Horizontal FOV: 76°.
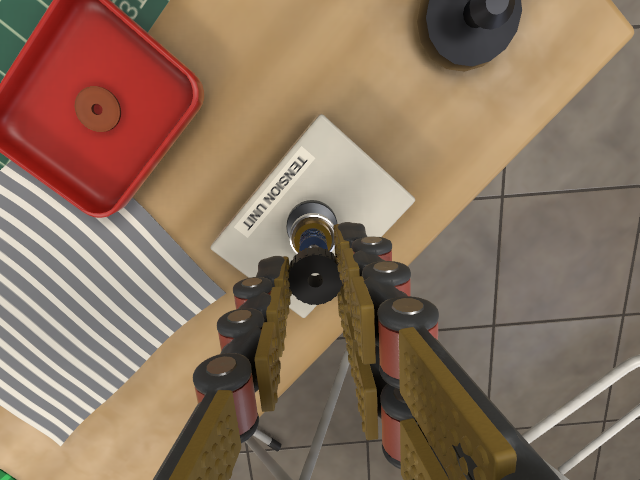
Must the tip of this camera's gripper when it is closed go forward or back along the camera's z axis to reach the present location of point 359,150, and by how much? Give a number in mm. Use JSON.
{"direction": "forward", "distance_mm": 79}

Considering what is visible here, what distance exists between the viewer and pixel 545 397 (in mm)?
1375

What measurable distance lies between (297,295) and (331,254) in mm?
23

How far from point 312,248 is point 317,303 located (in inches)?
0.95

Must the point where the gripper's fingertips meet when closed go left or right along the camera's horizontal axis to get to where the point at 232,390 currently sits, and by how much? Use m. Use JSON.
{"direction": "left", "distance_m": 0.019}

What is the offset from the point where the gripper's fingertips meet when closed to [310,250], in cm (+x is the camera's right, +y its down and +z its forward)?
(-0.2, -1.6, 1.1)

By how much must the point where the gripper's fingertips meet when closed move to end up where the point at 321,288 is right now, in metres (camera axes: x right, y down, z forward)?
(0.003, 0.000, 0.010)

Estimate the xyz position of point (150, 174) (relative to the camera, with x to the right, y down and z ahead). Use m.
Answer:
(-0.113, -0.044, 0.274)

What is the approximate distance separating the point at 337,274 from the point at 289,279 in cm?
2.1

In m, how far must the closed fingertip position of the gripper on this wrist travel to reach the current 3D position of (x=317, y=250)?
0.019

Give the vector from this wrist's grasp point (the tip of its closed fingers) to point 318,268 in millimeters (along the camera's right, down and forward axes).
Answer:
(2, -9, 7)

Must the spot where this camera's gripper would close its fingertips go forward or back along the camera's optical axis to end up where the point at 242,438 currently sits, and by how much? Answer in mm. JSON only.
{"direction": "back", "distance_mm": 62}

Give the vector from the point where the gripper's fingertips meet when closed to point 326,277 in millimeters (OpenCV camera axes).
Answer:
(5, -5, 8)

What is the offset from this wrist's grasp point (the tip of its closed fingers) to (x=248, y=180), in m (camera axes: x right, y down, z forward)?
(-0.046, -0.061, 0.110)

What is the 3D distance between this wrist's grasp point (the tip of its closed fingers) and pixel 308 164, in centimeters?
10.4

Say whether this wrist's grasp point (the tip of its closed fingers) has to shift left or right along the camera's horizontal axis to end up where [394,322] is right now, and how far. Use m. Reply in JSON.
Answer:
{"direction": "right", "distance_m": 0.020}

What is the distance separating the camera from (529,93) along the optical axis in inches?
10.51

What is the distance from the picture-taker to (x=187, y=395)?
329 mm

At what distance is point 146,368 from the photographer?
320 millimetres

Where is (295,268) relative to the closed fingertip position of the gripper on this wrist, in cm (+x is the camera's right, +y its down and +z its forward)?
(-0.8, -0.9, 0.6)
